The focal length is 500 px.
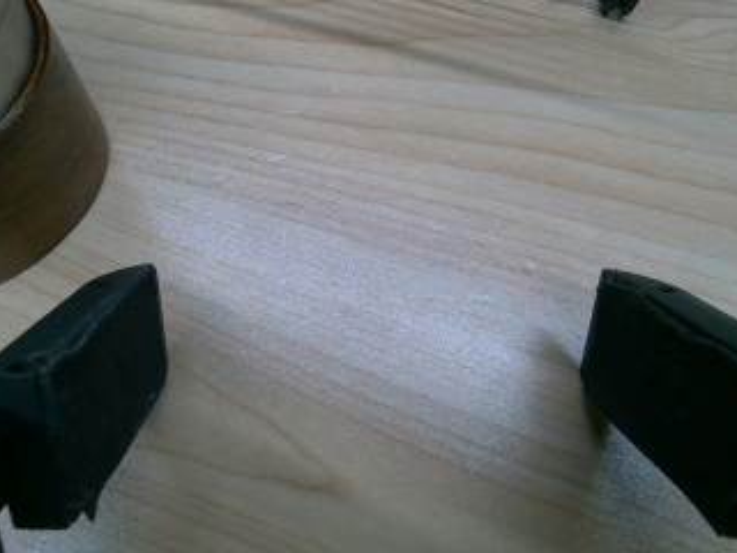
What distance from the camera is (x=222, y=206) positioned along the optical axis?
0.379 ft

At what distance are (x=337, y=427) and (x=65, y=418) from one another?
1.96 inches

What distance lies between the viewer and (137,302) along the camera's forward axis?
78 millimetres

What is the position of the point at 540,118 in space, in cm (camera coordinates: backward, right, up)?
(-13.4, 4.4, 4.1)

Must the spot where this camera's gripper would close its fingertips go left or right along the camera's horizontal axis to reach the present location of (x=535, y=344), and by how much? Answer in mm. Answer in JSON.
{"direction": "right", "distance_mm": 34}

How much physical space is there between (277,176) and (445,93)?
0.170 feet

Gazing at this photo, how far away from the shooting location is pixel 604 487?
0.311 ft

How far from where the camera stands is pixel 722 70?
0.146 metres

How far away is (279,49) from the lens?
0.459 feet

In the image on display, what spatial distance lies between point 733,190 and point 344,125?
9.6 cm

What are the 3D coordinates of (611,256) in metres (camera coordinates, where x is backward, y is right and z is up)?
(-0.117, 0.054, 0.004)

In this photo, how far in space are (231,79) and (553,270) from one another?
0.316ft

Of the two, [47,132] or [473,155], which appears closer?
[47,132]

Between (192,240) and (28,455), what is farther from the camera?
(192,240)

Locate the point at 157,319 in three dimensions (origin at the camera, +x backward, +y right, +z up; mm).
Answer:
(-85, -37, -7)

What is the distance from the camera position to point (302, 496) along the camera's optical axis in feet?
0.294

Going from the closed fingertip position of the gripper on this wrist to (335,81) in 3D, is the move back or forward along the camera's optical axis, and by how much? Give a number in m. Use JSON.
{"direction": "forward", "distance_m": 0.023}

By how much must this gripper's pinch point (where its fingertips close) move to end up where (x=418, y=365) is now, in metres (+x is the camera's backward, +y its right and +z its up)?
(0.010, 0.010, -0.011)

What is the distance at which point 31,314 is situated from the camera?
10.1cm

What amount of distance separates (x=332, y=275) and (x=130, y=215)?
1.96 inches

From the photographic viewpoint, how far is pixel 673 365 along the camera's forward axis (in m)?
0.073

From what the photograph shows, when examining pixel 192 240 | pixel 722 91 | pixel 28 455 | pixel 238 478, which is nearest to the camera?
pixel 28 455

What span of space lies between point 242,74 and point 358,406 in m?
0.095

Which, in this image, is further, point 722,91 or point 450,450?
point 722,91

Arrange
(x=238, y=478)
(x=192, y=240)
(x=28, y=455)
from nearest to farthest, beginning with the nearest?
(x=28, y=455) → (x=238, y=478) → (x=192, y=240)

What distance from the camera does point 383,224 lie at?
4.58 inches

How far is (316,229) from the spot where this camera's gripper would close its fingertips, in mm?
21
